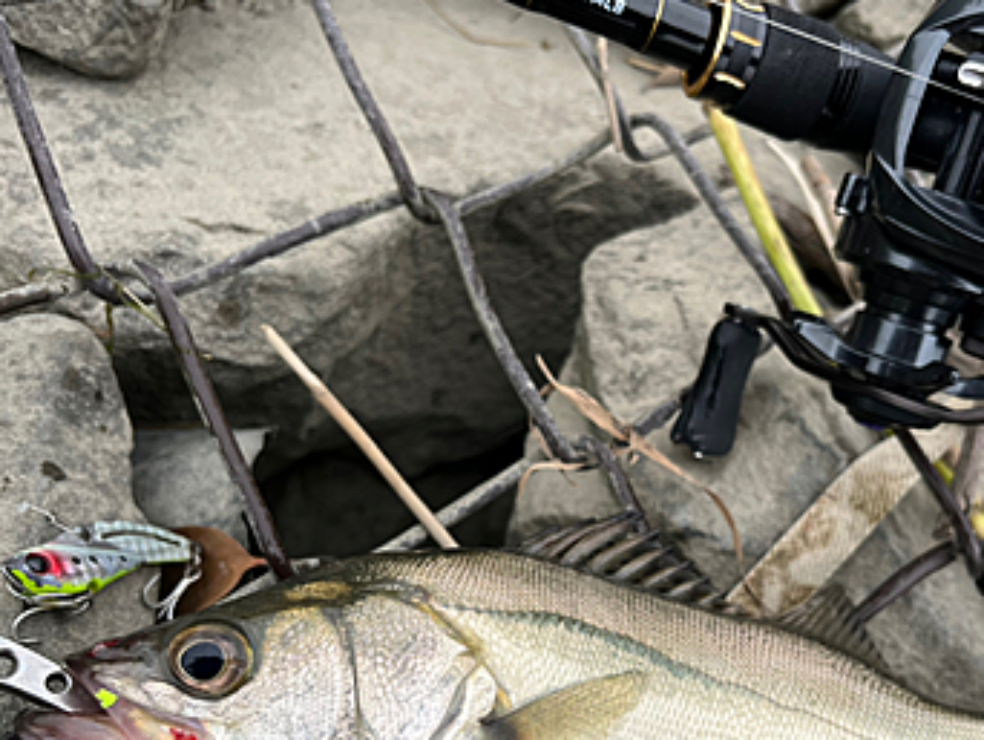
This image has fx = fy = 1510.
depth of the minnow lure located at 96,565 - 40.8 cm
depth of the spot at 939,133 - 42.3 cm
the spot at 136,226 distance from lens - 51.2 cm
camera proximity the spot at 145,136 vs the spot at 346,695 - the spot at 346,695
